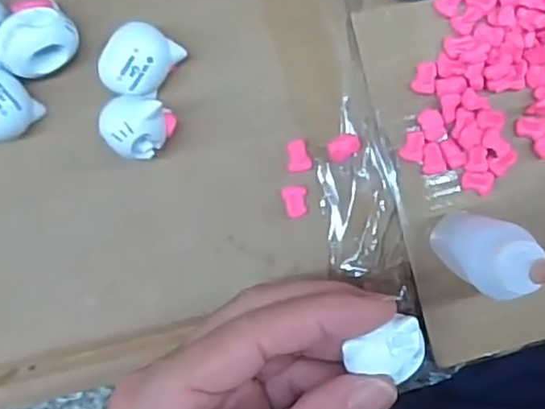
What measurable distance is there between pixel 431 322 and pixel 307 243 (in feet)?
0.186

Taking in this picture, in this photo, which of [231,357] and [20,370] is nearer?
[231,357]

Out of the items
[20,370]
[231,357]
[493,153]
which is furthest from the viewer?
[20,370]

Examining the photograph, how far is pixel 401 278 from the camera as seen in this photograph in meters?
0.239

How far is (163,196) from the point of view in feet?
0.818

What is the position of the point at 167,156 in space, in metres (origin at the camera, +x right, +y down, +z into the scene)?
(-0.036, -0.017, 0.248)

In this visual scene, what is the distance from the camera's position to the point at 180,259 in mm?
249

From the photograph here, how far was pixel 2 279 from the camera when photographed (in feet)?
0.847

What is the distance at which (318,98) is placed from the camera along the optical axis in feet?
0.795

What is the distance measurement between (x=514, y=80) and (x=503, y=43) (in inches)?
0.57

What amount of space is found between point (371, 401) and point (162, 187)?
0.366 ft

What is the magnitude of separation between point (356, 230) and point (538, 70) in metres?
0.092

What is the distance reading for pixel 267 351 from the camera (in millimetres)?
191

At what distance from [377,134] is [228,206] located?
0.062m

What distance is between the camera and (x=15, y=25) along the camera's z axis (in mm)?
235

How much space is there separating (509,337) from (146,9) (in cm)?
18.5

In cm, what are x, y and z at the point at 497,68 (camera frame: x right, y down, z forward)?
(8.3, -5.0, 22.2)

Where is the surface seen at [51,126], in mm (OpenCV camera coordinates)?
(-77, -28, 255)

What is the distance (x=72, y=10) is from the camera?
251mm

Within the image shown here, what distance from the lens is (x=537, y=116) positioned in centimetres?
22.6

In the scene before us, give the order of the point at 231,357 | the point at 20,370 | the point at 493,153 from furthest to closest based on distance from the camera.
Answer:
1. the point at 20,370
2. the point at 493,153
3. the point at 231,357
